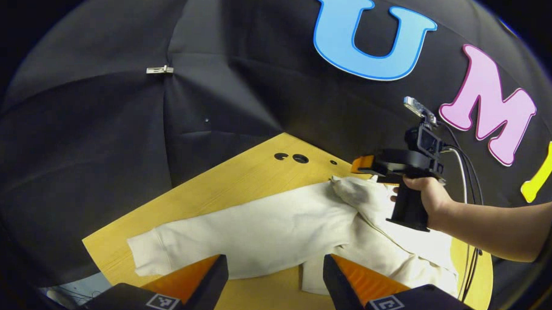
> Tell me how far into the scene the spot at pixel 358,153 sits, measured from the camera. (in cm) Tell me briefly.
62.8cm.
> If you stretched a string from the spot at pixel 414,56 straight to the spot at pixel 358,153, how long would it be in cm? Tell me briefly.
Best guess: 41.3cm.
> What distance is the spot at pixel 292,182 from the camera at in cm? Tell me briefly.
51.5cm or so.
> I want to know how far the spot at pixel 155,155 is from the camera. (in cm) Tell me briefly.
64.2cm, roughly.
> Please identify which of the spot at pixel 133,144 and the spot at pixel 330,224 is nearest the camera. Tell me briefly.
the spot at pixel 330,224
